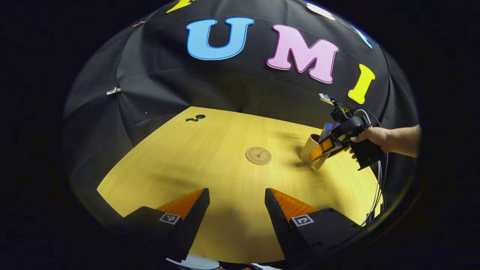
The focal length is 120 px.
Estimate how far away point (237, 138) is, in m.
0.471
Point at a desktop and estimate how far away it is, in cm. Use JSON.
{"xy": [210, 157], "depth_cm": 36.3}
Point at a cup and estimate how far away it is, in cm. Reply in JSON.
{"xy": [308, 147], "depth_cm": 36.9}
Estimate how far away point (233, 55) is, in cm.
43.2
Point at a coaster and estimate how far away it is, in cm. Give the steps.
Position in the image: (258, 155)
Opposite edges: (245, 155), (271, 155)
Span in pixels = 271 - 245 = 26 px
True span ~ 9.1 cm
Depth = focal length * true span / span in pixels = 120 * 9.1 / 26 = 42.0 cm
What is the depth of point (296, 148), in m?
0.463
